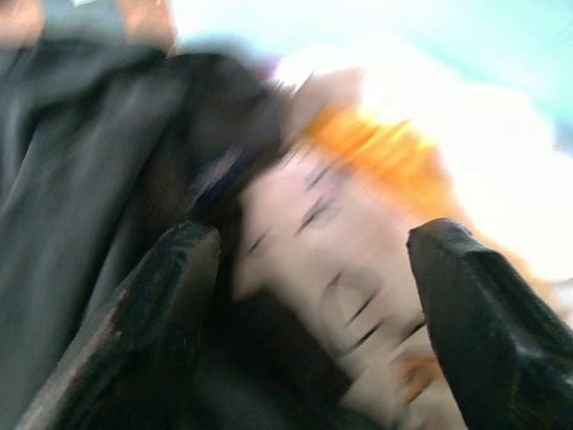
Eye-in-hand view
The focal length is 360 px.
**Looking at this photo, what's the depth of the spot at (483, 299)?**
0.065 meters.

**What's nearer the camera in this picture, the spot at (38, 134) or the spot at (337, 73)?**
The spot at (38, 134).

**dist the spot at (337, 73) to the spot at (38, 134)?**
0.123 meters.

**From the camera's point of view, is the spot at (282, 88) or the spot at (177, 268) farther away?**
The spot at (282, 88).

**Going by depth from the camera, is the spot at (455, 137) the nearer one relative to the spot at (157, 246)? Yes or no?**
No.

